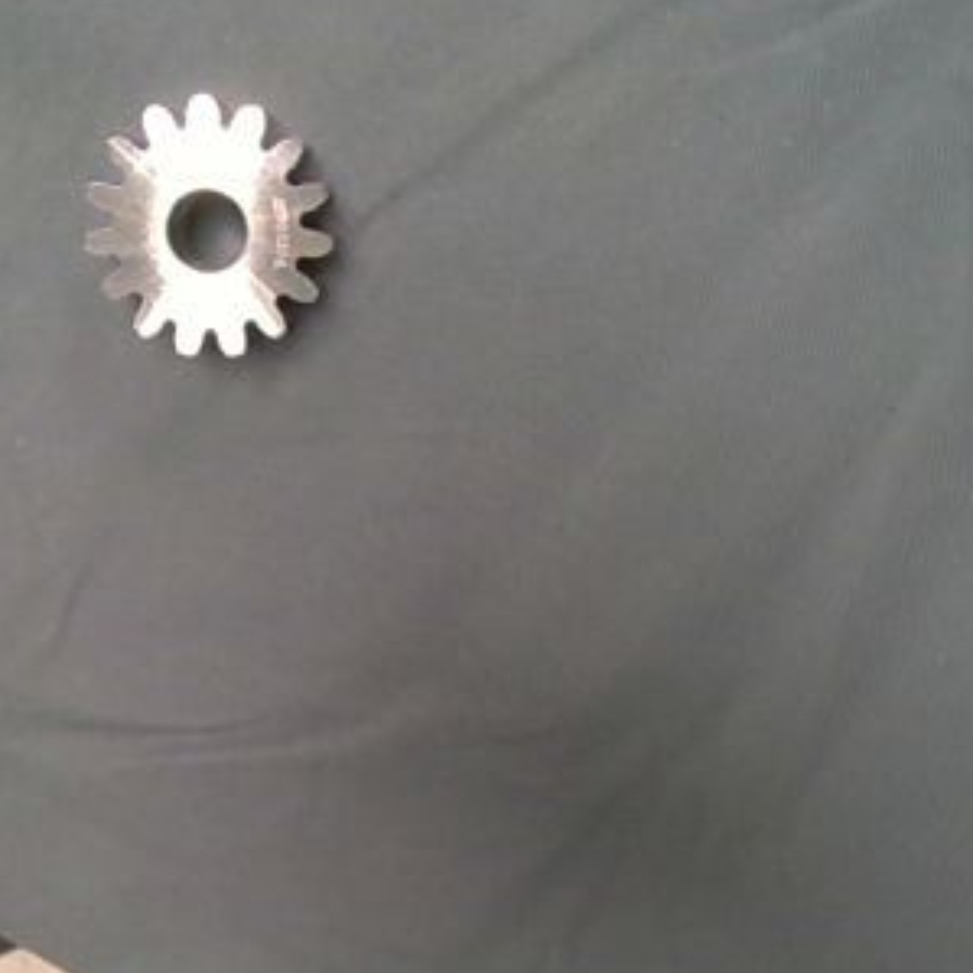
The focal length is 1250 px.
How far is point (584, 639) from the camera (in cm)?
31.4
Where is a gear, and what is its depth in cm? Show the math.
Pixel: (200, 157)
Opposite edges: (208, 95), (208, 333)
Size in the image = 333 − 95 = 238 px
True size ≈ 4.8 cm
Distance from the camera = focal length × true size ÷ size in the image = 1250 × 4.8 ÷ 238 = 25.2 cm
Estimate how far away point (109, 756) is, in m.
0.329
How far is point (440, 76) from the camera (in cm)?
26.1
